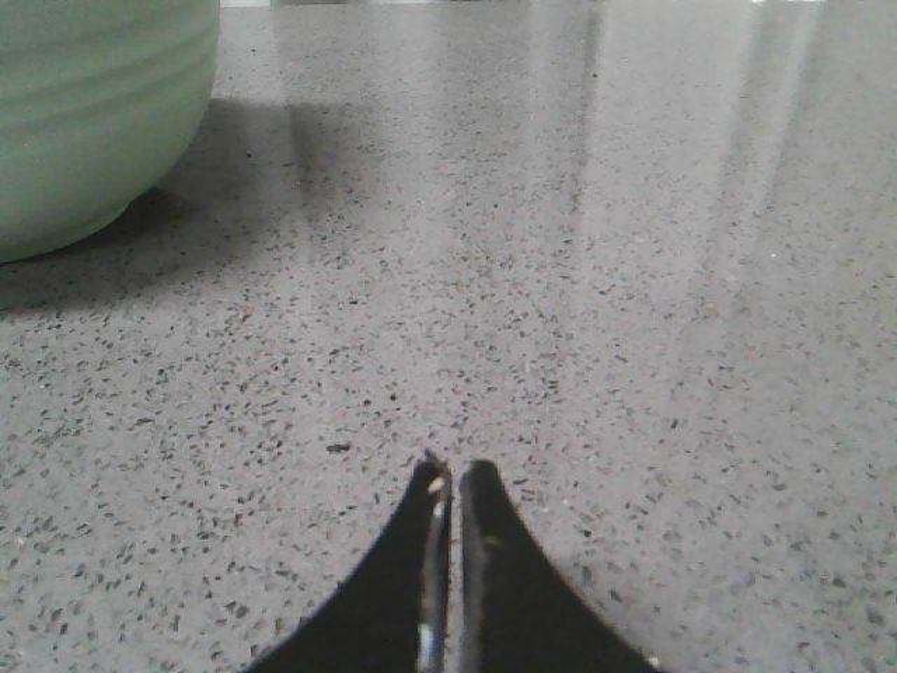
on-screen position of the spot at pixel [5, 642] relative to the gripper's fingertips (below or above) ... Below.
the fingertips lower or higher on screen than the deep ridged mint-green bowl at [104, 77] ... Lower.
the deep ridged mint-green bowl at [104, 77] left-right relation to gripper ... Left.
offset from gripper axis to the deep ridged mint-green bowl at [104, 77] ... Left: 9.8 centimeters, up: 6.7 centimeters.
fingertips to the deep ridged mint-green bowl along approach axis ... 11.1 centimeters.
